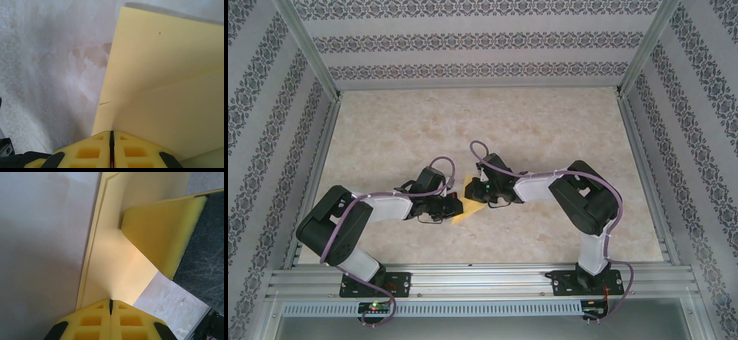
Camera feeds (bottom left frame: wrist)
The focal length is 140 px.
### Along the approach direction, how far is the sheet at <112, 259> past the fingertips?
0.8 centimetres from the fingertips.

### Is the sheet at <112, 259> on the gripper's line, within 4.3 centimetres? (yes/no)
yes

